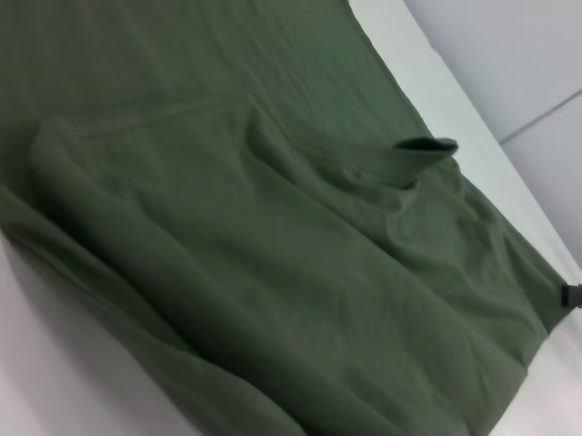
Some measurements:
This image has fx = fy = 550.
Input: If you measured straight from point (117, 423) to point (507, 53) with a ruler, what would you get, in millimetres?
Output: 918 mm
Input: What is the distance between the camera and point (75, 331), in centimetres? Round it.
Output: 18 cm
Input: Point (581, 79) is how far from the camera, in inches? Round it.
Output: 34 in
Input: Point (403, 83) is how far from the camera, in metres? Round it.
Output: 0.65 m
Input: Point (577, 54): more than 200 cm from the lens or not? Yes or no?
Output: no
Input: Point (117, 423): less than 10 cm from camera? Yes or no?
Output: no
